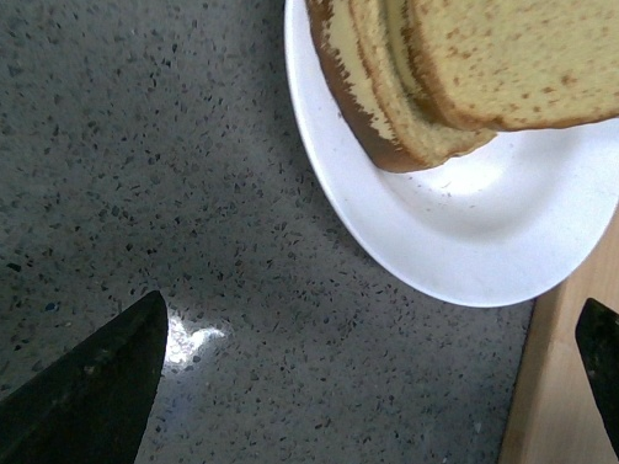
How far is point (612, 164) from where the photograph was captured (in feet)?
0.791

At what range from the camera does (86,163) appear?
15.7 cm

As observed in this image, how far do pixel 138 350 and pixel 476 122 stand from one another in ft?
0.424

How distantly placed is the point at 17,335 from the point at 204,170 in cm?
7.7

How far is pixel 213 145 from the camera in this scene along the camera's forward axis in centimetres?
17.5

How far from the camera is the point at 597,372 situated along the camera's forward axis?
0.094 meters

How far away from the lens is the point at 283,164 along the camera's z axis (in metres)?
0.189

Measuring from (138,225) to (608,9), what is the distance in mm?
187

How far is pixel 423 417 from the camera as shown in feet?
0.738

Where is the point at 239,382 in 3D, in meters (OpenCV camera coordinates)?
(-0.026, 0.055, 0.183)

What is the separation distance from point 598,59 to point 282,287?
5.84 inches

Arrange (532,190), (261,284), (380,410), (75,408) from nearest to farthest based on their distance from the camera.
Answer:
(75,408) < (261,284) < (380,410) < (532,190)

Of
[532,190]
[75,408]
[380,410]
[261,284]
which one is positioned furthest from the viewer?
[532,190]

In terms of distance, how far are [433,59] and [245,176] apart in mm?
77

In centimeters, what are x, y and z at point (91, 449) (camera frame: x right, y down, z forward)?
(-3.3, 3.3, 7.6)

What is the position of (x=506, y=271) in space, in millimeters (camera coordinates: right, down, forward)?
(86, 17, 212)

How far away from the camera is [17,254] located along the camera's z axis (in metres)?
0.148

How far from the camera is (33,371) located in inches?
5.94

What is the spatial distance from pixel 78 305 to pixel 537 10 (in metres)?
0.181

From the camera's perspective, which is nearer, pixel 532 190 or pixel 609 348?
pixel 609 348

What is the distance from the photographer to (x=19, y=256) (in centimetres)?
14.8

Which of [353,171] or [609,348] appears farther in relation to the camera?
[353,171]
